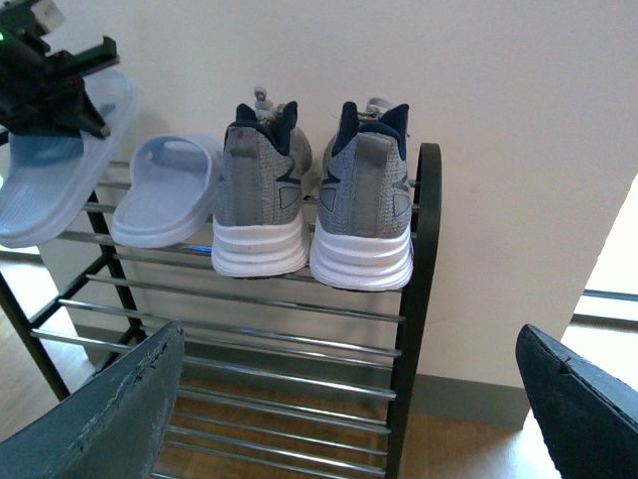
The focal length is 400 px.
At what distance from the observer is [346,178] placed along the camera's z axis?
0.921 ft

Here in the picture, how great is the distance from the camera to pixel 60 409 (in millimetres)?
67

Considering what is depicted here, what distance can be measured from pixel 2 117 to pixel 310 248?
1.018 feet

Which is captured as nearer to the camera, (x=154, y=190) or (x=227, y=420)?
(x=154, y=190)

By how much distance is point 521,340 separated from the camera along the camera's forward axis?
0.316ft

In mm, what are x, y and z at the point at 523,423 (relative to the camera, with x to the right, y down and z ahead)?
(395, 354, 764)

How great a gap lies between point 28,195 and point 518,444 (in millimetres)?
871

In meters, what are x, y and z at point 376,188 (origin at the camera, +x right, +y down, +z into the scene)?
(0.039, -0.035, 0.275)

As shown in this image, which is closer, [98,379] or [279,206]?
[98,379]

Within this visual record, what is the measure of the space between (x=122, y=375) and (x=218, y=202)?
25.6 cm

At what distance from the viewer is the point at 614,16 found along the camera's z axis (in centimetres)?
41.3

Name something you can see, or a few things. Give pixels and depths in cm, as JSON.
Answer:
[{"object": "light blue slipper", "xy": [45, 191], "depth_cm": 38.5}]

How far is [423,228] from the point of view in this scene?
29.4 centimetres

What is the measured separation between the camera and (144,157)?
43.9 centimetres

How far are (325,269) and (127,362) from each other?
0.236 m

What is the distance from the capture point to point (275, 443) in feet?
2.492

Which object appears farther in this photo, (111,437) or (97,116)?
(97,116)

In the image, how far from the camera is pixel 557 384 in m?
0.082
